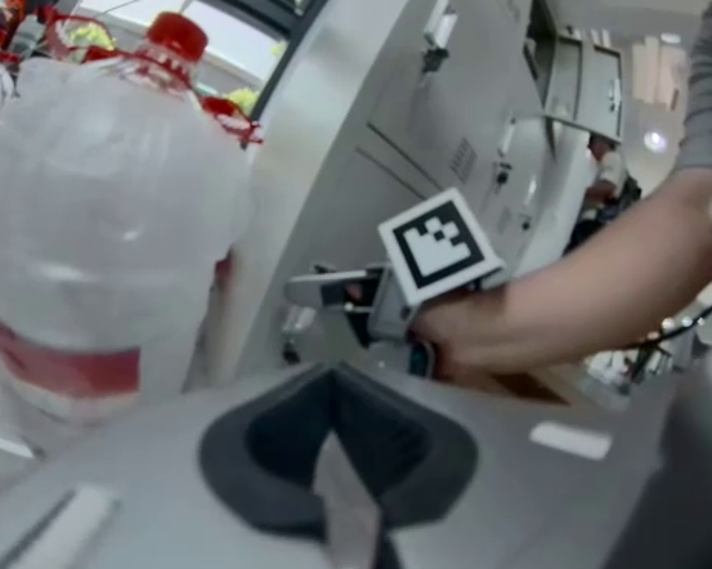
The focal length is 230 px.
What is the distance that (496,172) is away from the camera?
43.1 cm

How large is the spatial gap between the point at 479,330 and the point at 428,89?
1.001 feet

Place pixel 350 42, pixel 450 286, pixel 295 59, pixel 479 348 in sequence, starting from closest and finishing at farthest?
pixel 450 286 → pixel 479 348 → pixel 350 42 → pixel 295 59

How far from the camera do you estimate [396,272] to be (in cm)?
16.4

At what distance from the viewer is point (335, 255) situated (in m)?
0.29

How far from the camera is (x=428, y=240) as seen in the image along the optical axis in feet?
0.52

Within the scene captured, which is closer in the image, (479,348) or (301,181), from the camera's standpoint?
(479,348)

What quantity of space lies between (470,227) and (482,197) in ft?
1.21

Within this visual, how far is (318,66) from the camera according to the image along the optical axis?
0.30 m

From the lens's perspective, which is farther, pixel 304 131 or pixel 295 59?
pixel 295 59

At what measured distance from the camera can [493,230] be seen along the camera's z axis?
1.755 ft

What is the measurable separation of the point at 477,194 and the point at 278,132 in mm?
411

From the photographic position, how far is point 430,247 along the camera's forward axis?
15.8 cm

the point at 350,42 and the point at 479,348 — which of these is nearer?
the point at 479,348

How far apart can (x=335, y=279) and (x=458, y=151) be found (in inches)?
12.31

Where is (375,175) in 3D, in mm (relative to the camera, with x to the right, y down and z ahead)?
(26, -133, 265)

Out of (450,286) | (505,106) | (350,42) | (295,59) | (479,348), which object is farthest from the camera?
(295,59)

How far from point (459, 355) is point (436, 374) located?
0.092 feet

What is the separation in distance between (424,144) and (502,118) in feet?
0.87

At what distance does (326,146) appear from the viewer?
223 millimetres

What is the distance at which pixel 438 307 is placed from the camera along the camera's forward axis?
0.575 feet

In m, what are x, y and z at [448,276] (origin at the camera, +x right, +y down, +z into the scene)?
(0.062, -0.004, 0.151)

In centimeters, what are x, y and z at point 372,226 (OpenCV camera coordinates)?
(2.2, -7.7, 30.1)
